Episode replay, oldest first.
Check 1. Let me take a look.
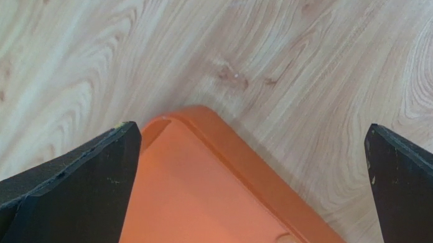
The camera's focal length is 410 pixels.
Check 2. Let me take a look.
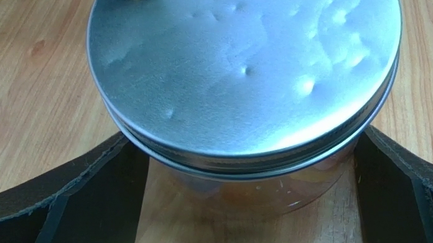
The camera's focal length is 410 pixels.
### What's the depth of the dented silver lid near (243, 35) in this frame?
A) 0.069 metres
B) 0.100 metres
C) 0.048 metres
B) 0.100 metres

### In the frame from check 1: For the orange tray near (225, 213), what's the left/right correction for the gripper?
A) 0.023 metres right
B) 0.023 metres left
B) 0.023 metres left

